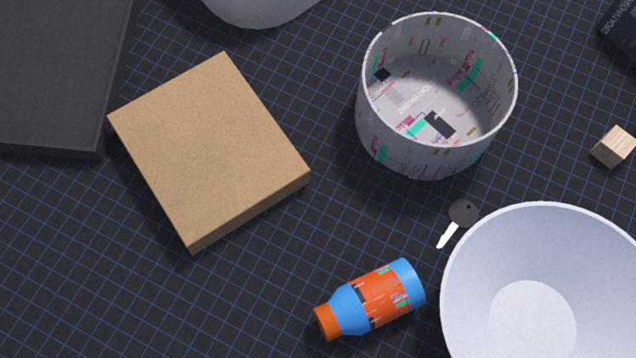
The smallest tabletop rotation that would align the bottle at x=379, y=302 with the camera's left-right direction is 26°.
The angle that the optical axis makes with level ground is 69°.
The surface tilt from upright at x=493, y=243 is 42°.
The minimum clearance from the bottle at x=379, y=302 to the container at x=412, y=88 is 9 centimetres.
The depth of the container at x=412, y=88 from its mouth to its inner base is 7 centimetres.
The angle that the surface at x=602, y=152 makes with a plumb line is 0°.
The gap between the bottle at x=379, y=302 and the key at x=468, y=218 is 4 centimetres.
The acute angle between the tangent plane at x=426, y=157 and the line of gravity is 0°.
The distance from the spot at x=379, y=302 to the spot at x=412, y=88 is 23 centimetres.
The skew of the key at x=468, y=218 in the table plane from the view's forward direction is 35°.
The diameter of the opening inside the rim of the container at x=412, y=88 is 13 centimetres.
